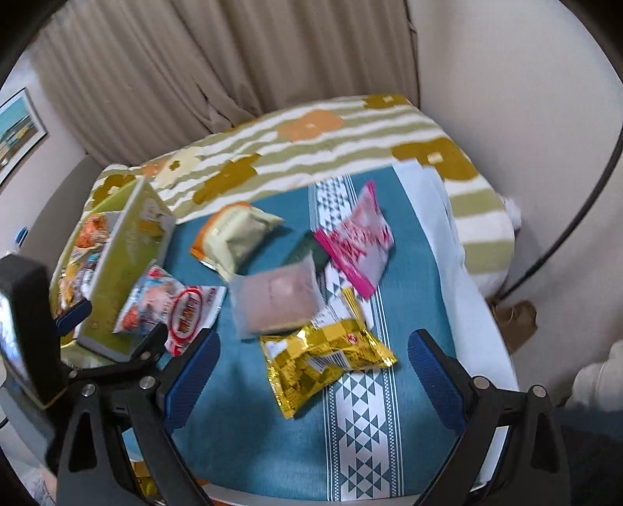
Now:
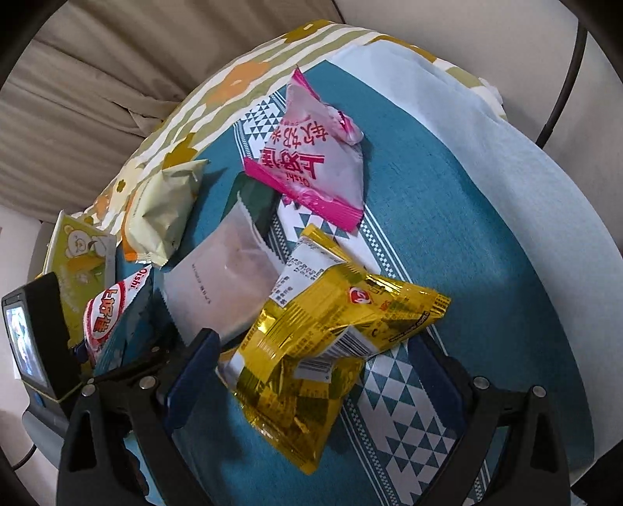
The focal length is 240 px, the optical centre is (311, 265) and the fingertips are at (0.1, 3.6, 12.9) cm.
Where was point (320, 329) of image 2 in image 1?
[328, 346]
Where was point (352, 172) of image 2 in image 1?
[378, 266]
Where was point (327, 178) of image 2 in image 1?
[364, 265]
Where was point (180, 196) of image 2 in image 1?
[255, 236]
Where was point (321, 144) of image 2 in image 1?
[369, 245]
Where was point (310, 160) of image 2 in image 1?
[359, 251]
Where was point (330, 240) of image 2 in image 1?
[354, 301]
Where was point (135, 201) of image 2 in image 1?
[220, 222]
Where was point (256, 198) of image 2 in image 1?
[316, 256]
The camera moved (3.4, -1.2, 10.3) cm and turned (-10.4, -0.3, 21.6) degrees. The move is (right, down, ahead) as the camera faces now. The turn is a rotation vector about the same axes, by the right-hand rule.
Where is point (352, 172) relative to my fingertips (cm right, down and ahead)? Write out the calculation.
In image 1: (378, 266)
Lens distortion: too large to triangulate
Depth ≈ 13.7 cm
Right of the camera ≈ 2.5 cm
Down from the camera ≈ -5.7 cm
From the fingertips = (right, down, depth) − fingertips = (2.5, -5.7, 13.7) − (0.1, 3.6, 12.9) = (2.4, -9.3, 0.8) cm
Between the fingers? no
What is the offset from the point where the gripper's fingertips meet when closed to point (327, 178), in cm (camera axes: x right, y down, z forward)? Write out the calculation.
In image 1: (364, 265)
Lens distortion: small
Corrected for the turn = (364, 265) rotated by (10.4, 0.3, -21.6) degrees = (354, 202)
Disparity in x = 354 − 327 = 27 px
Pixels from centre = 354 − 311 = 43 px
Depth = (focal length × move right − pixels from centre × move ahead) ÷ disparity = (240 × 3.4 − 43 × 10.3) ÷ 27 = (816 − 442.9) ÷ 27 = 373.1 ÷ 27 = 13.8 cm
Right of the camera ≈ 0.9 cm
Down from the camera ≈ -5.3 cm
From the fingertips = (right, down, depth) − fingertips = (0.9, -5.3, 13.8) − (0.1, 3.6, 12.9) = (0.8, -8.9, 0.9) cm
Between the fingers? no
